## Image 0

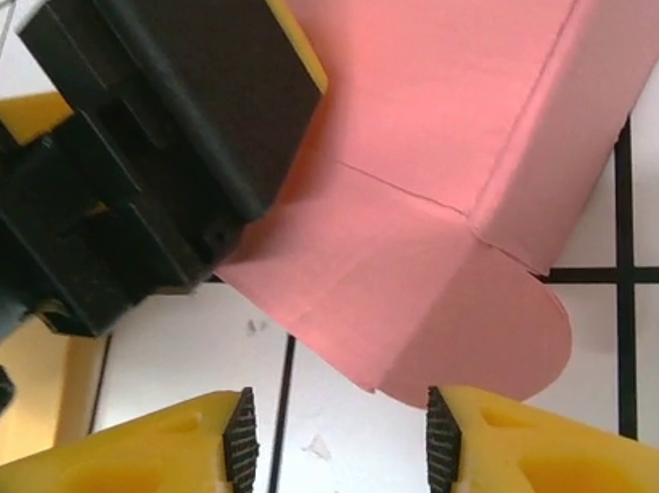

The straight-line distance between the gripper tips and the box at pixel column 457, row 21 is 0.09 m.
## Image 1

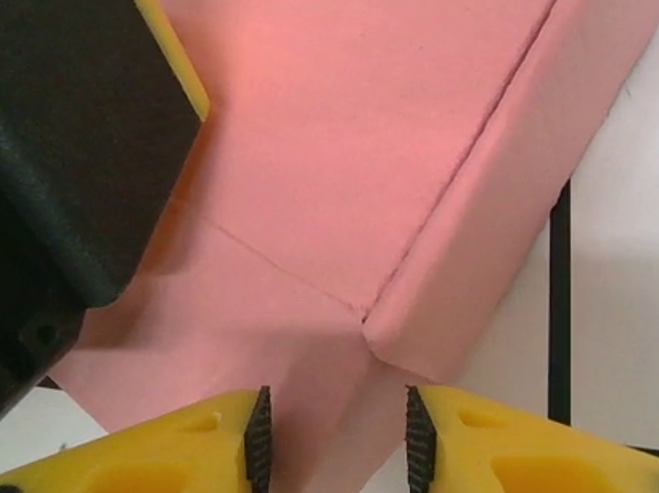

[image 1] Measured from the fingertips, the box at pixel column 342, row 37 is 0.06 m away.
